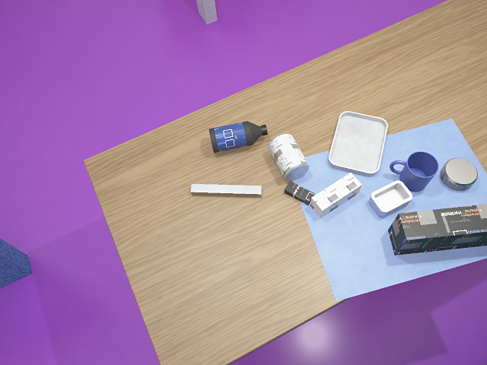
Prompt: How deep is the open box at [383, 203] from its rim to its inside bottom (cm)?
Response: 3.0

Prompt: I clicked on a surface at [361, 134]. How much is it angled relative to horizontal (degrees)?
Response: 0

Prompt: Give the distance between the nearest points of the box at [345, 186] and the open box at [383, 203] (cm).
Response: 3.1

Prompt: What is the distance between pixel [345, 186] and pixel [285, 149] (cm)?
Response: 18.3

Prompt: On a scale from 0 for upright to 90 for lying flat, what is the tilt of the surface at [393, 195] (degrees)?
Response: 89

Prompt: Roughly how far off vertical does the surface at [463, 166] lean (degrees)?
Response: 90

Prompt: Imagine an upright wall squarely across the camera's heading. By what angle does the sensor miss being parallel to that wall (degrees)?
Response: 62

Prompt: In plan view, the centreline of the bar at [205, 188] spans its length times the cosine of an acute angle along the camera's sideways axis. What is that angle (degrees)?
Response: 4

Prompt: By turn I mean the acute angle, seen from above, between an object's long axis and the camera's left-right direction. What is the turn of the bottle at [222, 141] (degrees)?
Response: 11

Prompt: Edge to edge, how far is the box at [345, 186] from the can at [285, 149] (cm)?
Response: 7.7

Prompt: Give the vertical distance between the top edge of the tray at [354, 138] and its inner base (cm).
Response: 1.7

